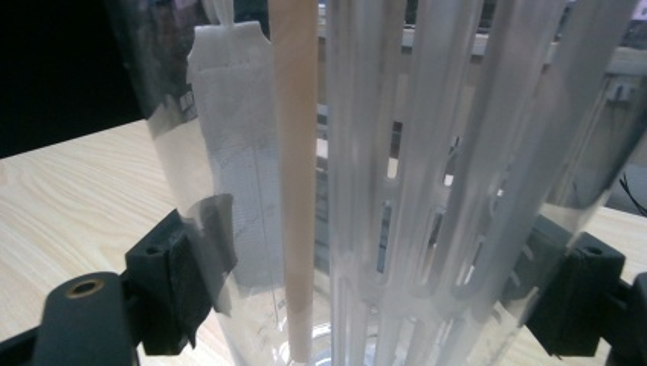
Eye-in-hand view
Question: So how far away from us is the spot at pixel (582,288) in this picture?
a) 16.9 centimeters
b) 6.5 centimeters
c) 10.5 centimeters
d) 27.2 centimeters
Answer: b

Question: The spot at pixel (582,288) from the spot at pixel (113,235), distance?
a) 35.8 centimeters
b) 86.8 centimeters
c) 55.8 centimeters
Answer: a

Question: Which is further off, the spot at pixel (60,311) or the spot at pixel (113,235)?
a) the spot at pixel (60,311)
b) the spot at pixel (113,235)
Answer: b

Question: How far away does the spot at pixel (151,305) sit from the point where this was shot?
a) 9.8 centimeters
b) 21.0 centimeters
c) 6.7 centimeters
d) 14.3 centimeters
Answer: c

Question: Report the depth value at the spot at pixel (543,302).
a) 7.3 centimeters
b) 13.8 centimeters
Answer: a

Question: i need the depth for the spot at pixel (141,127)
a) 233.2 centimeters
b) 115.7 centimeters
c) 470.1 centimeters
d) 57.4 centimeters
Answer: d

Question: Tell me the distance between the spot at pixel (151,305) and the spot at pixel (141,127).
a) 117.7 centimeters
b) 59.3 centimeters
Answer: b

